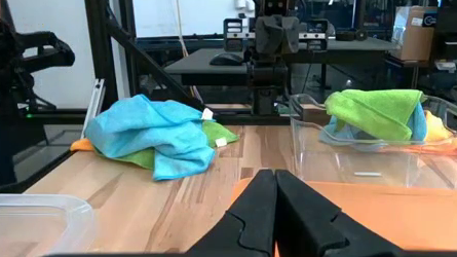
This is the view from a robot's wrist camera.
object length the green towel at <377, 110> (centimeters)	10.4
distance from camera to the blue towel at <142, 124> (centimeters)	53.2
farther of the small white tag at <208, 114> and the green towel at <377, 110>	small white tag
